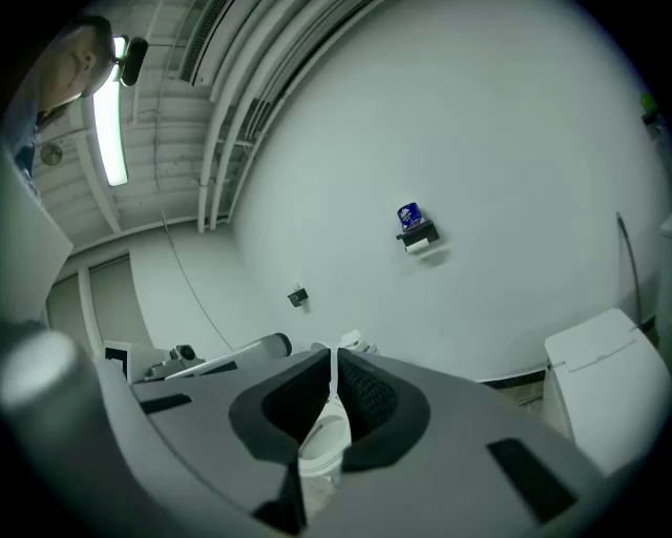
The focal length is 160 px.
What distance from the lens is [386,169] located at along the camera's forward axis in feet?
2.314

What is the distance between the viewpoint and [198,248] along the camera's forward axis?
6.228 ft

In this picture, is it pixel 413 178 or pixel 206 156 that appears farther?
pixel 206 156

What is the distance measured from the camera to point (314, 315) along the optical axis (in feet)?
4.771

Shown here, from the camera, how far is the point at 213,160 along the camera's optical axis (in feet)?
4.365

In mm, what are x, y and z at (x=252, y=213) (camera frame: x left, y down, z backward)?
(983, -669, -1691)

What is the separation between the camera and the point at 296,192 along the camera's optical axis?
1146 millimetres

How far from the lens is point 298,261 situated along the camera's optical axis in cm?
136.0

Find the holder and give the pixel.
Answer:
[420, 239]

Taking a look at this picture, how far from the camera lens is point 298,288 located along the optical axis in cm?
145.2

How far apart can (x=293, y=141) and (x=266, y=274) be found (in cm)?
145.5

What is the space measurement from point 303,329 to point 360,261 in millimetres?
1111

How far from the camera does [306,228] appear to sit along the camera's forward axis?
119.3cm

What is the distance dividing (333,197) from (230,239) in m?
2.134

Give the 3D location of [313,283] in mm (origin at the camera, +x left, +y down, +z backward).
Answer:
(189, 107, -1323)

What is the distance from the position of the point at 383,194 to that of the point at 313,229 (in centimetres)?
57.3

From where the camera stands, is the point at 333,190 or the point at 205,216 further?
the point at 205,216
